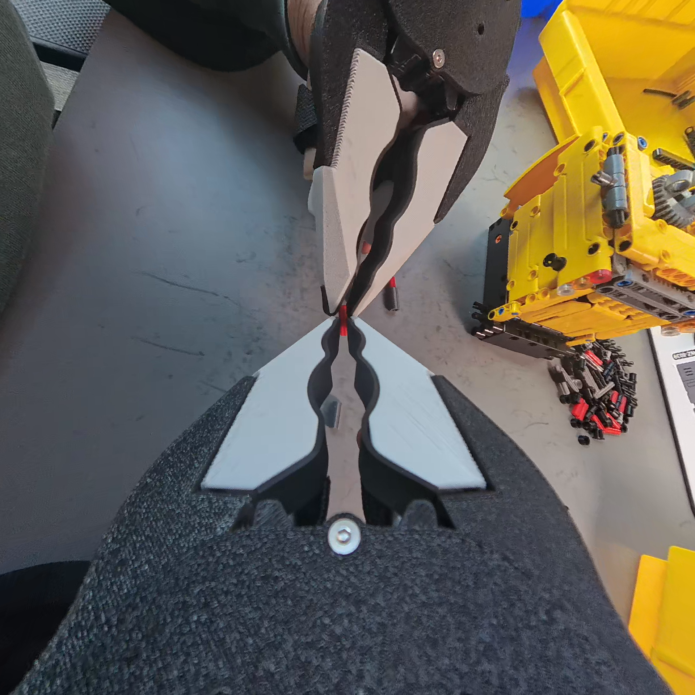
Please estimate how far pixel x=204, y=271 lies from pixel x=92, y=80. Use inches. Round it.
6 inches
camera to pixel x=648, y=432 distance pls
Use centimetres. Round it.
25 centimetres
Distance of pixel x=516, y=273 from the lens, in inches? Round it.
8 inches
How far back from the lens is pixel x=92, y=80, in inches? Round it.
7 inches
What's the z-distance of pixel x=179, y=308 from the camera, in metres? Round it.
0.17 metres
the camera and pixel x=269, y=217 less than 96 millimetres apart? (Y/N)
N
